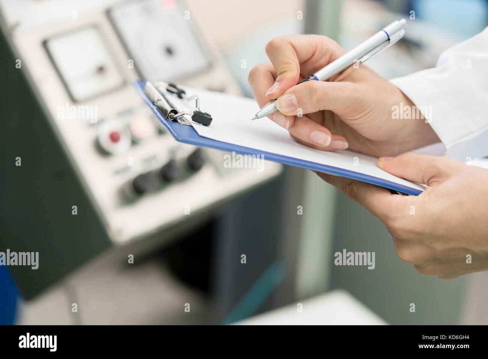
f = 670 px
please estimate depth for the metal clipboard clip @ (172, 109)
Give it in cm. Leave out the unit. -> 49.3
please estimate depth for the silver pen
Give it in cm. Leave out the unit. -> 55.6
please estimate depth for the white paper
Give it in cm. Leave out the unit. -> 55.1
please estimate depth for the clipboard @ (201, 141)
Give it in cm. Leave out the unit. -> 45.5
please estimate depth for the spot at pixel (70, 83)
Give it in cm. Leave out the unit. -> 72.5
please estimate depth for the spot at pixel (51, 77)
Give it in cm. Leave out the unit. -> 71.6
For my depth test, please say which of the spot at pixel (470, 265) and the spot at pixel (49, 122) is the farther object. -> spot at pixel (49, 122)
